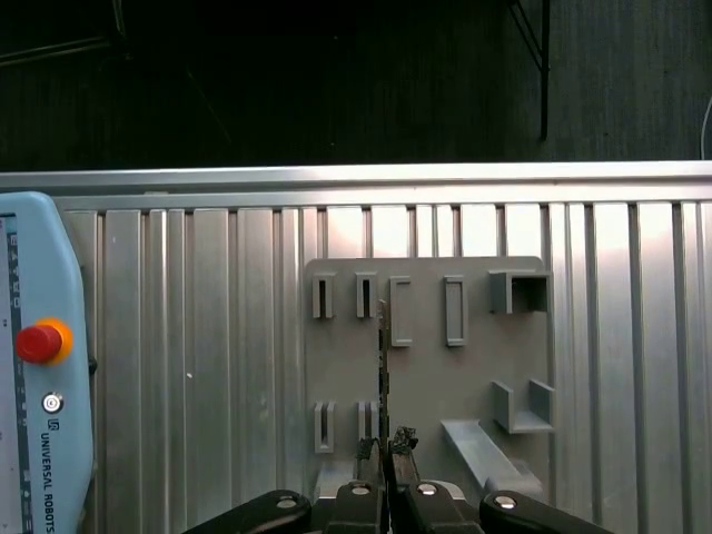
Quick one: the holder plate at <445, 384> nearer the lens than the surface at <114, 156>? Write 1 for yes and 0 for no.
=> 1
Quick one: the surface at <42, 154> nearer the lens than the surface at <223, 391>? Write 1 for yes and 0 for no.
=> 0
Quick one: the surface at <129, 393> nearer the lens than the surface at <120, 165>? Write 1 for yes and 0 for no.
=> 1
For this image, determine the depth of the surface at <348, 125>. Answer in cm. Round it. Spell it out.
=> One hundred twenty-one centimetres.
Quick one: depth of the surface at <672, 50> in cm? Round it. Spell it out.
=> One hundred twenty-three centimetres.
